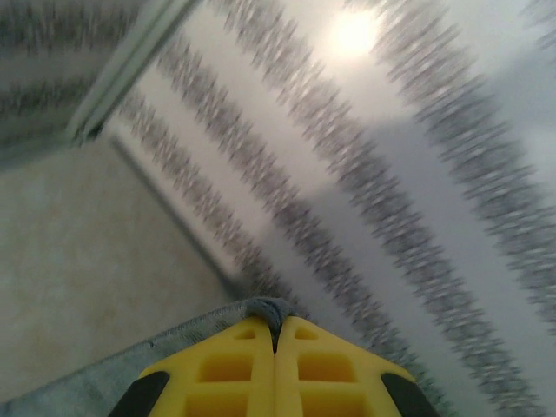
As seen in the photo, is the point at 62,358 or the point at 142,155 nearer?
the point at 62,358

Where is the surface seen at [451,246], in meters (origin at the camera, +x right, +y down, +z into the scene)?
(0.249, 0.048, 0.472)

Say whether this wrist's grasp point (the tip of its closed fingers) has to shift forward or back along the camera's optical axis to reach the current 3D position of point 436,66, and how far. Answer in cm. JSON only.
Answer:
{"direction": "forward", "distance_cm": 28.5}

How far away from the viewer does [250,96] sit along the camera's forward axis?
48.5 centimetres

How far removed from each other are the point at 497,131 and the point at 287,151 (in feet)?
0.861

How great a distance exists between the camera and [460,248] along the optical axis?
0.468 metres

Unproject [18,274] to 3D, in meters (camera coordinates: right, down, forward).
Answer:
(-0.322, 0.079, 0.428)

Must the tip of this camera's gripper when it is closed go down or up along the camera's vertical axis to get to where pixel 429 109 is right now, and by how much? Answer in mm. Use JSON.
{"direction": "up", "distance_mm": 155}

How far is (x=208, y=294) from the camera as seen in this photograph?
0.625m

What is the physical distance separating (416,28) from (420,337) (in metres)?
0.463

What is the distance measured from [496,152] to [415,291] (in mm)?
238

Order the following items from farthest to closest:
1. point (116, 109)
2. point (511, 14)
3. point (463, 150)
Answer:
point (116, 109) → point (463, 150) → point (511, 14)

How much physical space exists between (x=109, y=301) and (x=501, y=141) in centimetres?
55.3

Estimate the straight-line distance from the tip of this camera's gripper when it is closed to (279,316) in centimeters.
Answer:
0.9

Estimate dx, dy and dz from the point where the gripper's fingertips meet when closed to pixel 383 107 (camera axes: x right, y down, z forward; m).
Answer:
(0.137, -0.163, 0.327)

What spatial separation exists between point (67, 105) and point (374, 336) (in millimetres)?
647

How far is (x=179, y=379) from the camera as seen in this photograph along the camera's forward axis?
62 mm

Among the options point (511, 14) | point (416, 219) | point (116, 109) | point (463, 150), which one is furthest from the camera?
point (116, 109)

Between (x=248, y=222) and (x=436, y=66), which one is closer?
(x=436, y=66)

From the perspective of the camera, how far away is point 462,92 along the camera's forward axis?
380 millimetres

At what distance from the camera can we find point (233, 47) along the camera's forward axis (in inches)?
18.08

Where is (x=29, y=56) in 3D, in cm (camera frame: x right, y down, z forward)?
(-27.6, -17.7, 38.5)

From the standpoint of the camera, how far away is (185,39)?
1.578 feet

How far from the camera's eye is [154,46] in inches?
19.57

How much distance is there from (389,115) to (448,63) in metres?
0.083

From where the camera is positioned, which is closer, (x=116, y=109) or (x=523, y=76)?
(x=523, y=76)

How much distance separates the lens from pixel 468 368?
0.555 meters
